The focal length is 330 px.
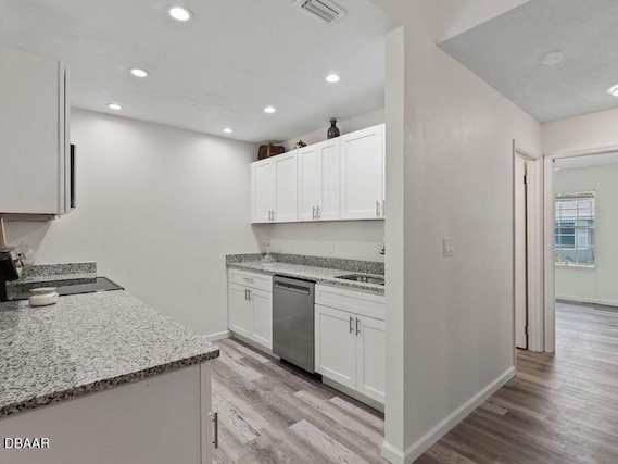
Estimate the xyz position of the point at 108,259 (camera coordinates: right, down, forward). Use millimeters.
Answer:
(-2017, 273, 3310)

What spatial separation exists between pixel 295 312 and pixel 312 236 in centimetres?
114

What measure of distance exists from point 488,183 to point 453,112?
724 mm

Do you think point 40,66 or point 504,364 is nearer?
point 40,66

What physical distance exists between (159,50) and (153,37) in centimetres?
15

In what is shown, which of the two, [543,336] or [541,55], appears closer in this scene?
[541,55]

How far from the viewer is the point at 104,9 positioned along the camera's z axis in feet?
5.69

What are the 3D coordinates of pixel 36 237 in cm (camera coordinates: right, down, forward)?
(-244, 5, 295)

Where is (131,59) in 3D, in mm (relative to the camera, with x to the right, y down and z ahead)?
(-1205, -1173, 2246)

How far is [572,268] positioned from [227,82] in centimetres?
671

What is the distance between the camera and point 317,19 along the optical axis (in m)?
1.78

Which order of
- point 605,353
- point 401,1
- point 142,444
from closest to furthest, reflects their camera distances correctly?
point 142,444 < point 401,1 < point 605,353

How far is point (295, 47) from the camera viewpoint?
211 cm

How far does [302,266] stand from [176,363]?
2828 millimetres

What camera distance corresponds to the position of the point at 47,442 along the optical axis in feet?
2.73

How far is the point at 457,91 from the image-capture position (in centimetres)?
228

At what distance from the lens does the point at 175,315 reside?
3724 mm

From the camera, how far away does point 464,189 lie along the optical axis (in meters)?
2.35

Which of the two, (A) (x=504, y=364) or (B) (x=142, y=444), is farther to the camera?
(A) (x=504, y=364)

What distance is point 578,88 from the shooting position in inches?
106

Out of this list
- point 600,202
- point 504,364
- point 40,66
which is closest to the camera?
point 40,66

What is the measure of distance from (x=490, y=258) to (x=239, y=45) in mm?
2401

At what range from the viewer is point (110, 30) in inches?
75.8
